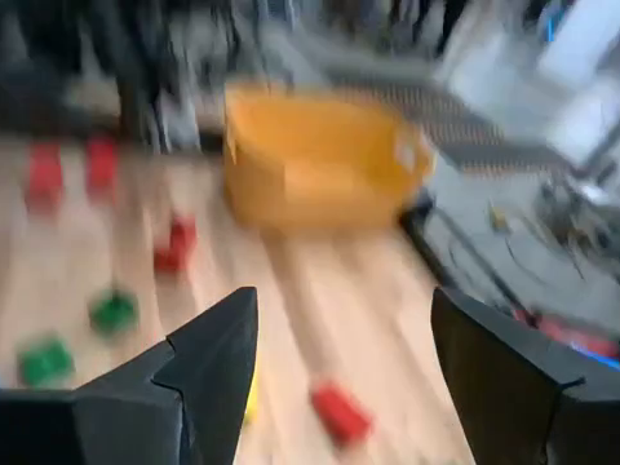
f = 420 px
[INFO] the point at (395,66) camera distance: 15 feet
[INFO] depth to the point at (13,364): 1 foot
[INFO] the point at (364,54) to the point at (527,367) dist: 16 feet
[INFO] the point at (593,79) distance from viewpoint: 14 feet
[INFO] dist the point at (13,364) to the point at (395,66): 16 feet
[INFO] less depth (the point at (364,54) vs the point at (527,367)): the point at (527,367)
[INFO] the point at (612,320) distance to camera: 7 feet
